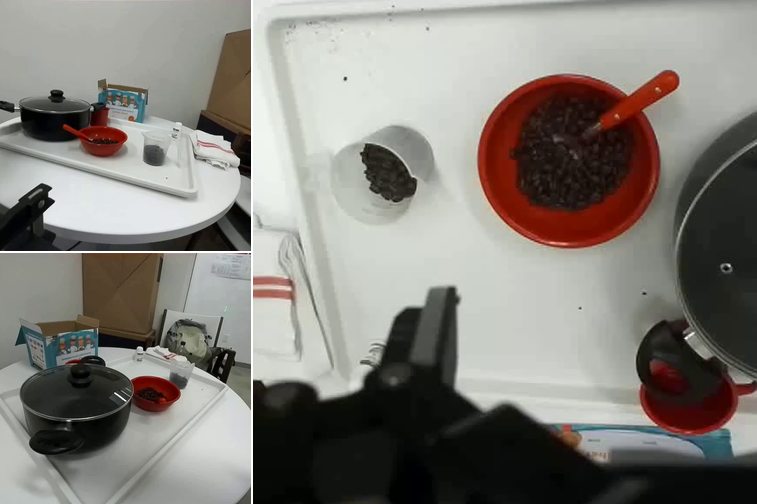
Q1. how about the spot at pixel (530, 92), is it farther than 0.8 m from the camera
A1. No.

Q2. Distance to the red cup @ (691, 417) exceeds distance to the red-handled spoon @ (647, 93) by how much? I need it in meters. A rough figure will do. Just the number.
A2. 0.17

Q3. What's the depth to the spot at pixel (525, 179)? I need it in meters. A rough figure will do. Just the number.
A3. 0.64

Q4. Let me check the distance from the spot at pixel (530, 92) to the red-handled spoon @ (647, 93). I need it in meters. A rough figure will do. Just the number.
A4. 0.12

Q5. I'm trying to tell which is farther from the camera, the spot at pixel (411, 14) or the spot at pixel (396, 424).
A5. spot at pixel (411, 14)

